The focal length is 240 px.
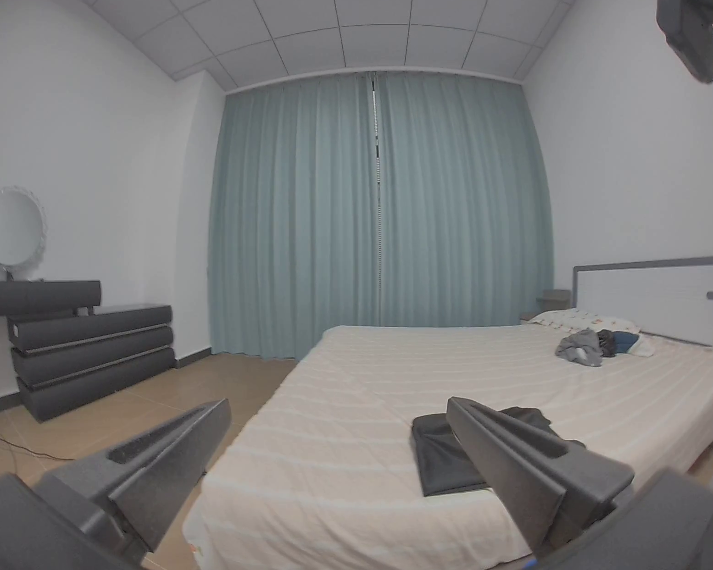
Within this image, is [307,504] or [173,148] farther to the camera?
[173,148]

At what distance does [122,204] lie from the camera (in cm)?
133.9

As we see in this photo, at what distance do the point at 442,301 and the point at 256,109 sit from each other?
2654 millimetres

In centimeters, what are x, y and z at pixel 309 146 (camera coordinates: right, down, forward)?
(-41.4, -129.2, 200.6)

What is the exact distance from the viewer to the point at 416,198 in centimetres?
195.0

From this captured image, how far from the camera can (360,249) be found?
1.99 m

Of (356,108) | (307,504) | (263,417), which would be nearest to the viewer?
(307,504)

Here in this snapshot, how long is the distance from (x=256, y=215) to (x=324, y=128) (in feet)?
3.46

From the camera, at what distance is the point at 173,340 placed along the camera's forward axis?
164.8 centimetres

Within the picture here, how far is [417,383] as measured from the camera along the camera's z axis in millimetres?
711

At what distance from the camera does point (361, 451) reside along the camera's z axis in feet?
1.27

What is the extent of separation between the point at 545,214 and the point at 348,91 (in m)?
2.24

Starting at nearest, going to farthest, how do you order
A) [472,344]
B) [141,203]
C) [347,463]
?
1. [347,463]
2. [472,344]
3. [141,203]

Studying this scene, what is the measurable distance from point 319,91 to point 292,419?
274.8 centimetres

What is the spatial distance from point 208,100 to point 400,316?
2.85m

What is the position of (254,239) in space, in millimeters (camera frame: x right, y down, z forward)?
(-931, -428, 2058)

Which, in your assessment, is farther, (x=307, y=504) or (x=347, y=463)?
(x=347, y=463)

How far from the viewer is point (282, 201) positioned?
2034mm

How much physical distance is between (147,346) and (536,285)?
333.9 cm

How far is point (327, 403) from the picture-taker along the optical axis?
0.57 meters

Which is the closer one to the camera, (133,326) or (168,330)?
(133,326)

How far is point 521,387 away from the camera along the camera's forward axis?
624mm

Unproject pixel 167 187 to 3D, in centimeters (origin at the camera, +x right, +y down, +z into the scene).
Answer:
(-164.5, -87.7, 162.9)
